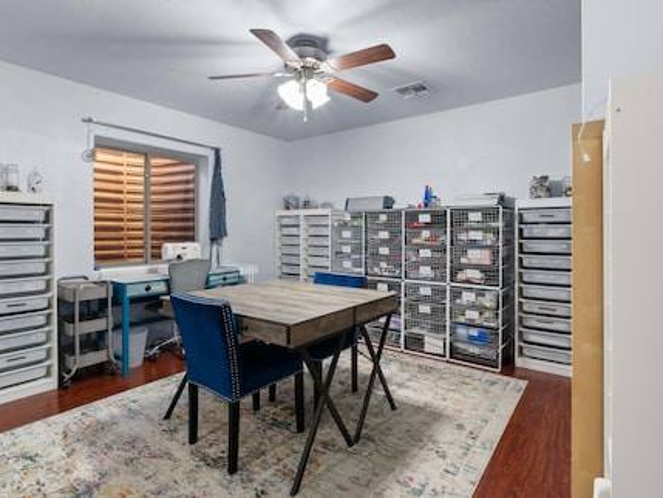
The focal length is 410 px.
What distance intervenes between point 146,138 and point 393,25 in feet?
8.67

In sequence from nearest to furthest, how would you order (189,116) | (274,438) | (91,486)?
(91,486) → (274,438) → (189,116)

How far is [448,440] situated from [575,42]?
2.68 meters

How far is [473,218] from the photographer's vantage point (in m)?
3.65

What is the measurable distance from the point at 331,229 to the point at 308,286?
5.69 feet

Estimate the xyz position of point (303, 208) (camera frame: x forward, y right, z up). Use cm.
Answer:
(523, -36, 52)

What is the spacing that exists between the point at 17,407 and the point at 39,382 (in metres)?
0.25

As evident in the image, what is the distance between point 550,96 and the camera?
3700 millimetres

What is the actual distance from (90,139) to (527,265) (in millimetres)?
3915

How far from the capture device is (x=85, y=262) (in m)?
3.53

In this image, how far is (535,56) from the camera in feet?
9.84

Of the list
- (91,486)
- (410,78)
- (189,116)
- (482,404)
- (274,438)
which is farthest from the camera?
(189,116)

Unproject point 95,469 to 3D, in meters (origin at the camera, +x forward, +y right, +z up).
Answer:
(1.98, -1.17, -1.09)

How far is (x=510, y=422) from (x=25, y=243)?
3451 mm

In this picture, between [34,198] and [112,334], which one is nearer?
[34,198]

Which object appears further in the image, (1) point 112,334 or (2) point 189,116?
(2) point 189,116

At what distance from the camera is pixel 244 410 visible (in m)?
2.62

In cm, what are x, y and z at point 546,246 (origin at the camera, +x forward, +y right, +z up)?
(338, 175, 2)

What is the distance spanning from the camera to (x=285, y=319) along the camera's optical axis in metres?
1.90

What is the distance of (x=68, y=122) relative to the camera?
3375mm

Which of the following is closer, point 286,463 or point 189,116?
point 286,463

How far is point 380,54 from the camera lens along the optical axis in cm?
230

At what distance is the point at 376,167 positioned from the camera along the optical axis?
4.78 meters
